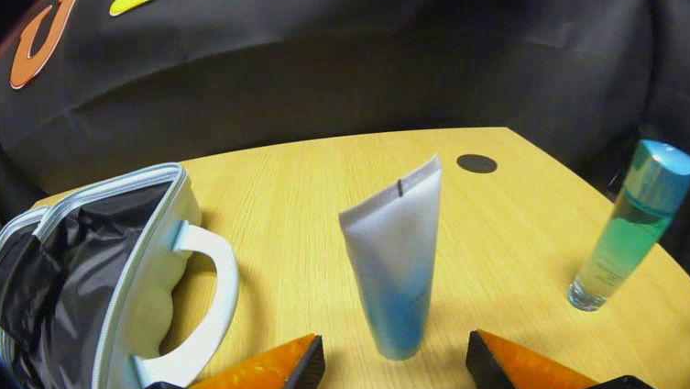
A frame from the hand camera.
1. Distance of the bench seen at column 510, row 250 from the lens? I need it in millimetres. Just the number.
204
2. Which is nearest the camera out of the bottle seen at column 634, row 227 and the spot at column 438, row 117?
bottle seen at column 634, row 227
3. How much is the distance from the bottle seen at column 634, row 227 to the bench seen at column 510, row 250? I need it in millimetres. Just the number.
115
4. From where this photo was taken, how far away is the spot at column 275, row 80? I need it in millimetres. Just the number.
377
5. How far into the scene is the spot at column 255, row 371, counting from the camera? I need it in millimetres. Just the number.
96
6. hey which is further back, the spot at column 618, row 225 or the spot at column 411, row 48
spot at column 411, row 48
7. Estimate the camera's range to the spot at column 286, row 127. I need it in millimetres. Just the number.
424
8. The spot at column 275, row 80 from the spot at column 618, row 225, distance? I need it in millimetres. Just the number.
420
